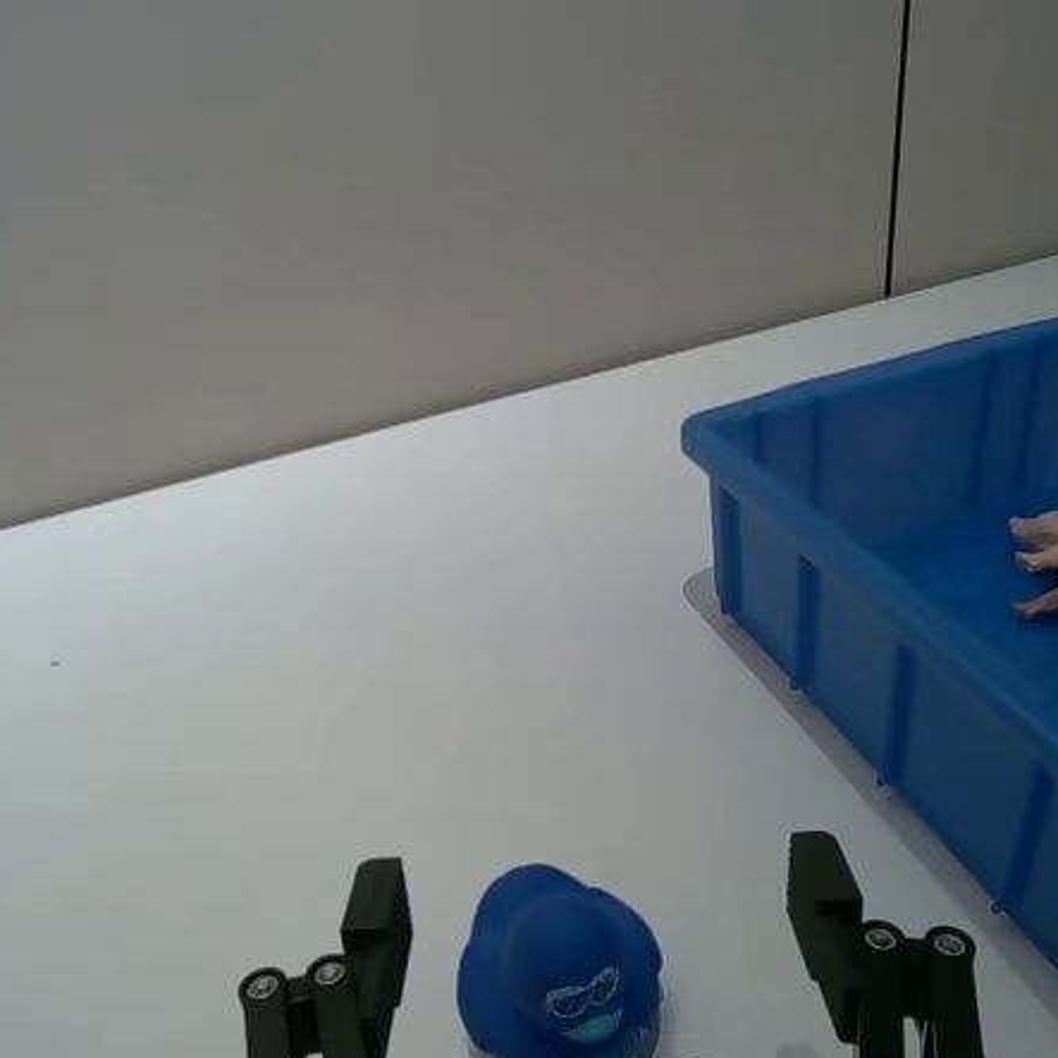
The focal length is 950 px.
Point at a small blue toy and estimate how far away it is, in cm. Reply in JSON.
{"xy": [562, 961], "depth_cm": 19.1}
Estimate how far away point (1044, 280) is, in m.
0.598
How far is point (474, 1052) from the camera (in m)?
0.227
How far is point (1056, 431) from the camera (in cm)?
36.9
